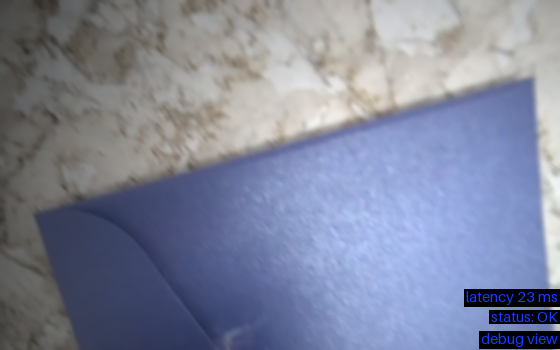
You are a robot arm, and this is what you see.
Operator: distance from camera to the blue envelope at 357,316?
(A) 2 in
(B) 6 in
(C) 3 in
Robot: (C)
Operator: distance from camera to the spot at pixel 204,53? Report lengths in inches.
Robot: 3 in
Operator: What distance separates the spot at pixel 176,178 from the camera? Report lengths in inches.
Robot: 3 in
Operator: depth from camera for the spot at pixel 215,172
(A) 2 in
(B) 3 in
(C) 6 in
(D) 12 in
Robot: (B)
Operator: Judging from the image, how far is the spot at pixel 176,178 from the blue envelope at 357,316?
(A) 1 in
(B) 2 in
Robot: (B)
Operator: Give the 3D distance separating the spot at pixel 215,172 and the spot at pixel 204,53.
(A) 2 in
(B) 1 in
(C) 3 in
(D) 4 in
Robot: (B)
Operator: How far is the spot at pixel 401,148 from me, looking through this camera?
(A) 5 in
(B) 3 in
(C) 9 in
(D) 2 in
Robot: (B)
